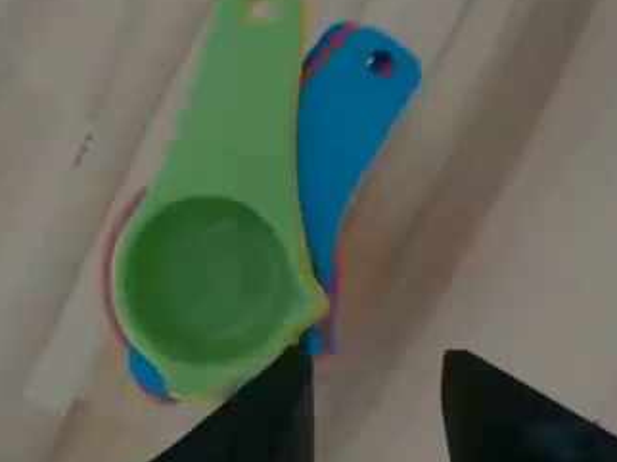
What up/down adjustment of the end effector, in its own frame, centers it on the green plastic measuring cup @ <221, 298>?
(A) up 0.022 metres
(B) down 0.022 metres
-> B
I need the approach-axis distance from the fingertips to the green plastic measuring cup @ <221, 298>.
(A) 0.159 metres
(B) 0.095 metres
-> B
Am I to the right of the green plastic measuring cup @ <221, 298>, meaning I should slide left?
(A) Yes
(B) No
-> A
